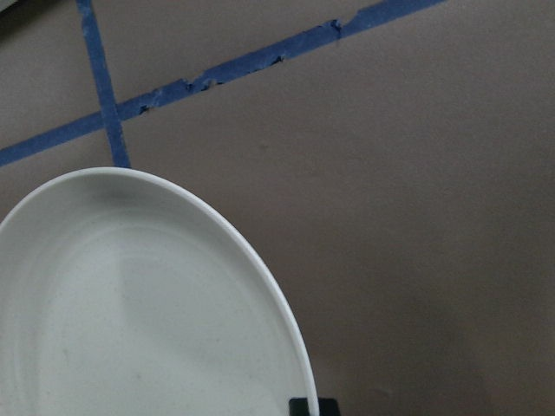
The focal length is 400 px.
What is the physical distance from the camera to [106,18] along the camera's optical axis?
0.714ft

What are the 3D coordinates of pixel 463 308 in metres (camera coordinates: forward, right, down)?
(0.172, 0.079, 0.044)

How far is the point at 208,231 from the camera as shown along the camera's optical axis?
0.627 ft

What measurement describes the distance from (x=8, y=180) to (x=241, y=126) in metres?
0.149

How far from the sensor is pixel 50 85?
228mm

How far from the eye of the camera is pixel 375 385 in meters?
0.182

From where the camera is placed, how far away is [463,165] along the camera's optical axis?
17.1cm

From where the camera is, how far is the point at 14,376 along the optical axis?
0.222 meters

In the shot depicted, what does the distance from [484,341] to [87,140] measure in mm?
221

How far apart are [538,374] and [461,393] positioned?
0.031 meters

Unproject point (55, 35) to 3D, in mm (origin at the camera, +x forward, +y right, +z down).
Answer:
(227, -126, -98)

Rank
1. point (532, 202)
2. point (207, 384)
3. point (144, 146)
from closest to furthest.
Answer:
point (532, 202)
point (207, 384)
point (144, 146)

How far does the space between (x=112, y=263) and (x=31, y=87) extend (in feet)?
0.378

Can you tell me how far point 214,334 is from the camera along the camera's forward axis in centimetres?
19.1

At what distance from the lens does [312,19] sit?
0.188 meters

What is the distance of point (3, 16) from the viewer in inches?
9.31

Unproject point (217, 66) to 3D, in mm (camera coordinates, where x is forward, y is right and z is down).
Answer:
(201, -31, -70)

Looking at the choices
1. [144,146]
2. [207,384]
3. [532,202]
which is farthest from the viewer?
[144,146]

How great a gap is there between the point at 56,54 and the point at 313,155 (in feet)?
0.524

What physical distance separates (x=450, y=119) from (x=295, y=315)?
0.113 m

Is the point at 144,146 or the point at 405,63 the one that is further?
the point at 144,146

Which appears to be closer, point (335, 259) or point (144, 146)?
point (335, 259)
